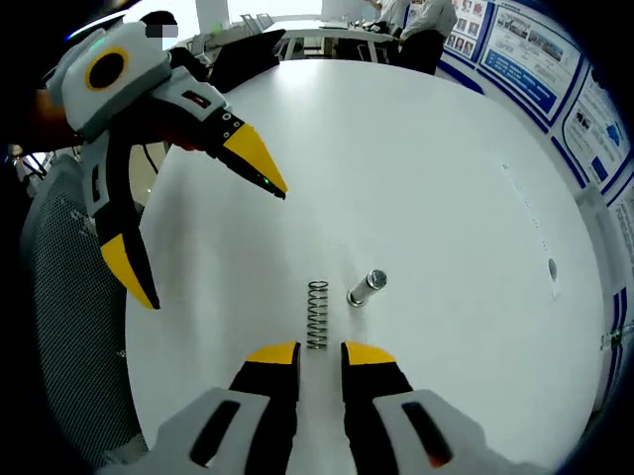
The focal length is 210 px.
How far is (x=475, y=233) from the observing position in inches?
7.52

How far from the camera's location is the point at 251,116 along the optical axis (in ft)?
0.88

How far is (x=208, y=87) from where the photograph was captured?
9.1cm

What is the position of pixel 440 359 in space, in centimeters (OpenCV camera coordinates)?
(10.1, 9.7, 13.6)

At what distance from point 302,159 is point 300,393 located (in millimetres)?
228

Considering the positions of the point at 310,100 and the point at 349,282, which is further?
the point at 310,100

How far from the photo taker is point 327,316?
15.3cm

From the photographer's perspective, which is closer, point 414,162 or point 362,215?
point 362,215

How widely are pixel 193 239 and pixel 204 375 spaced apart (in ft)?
0.41

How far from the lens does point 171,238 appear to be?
0.18 metres

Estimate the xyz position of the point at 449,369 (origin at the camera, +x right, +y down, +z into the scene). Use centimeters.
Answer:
(11.1, 10.8, 13.2)

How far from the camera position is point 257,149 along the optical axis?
0.335 feet

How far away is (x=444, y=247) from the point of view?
0.18 m

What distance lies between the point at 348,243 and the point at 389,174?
103mm

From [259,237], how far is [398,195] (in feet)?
0.48

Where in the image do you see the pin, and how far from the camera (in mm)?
(367, 288), 113 mm

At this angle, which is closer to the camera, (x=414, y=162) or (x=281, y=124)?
(x=414, y=162)

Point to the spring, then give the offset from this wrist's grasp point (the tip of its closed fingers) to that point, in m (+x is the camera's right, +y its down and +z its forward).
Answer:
(317, 314), offset (-0.006, -0.009, 0.028)

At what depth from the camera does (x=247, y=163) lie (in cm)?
10.2
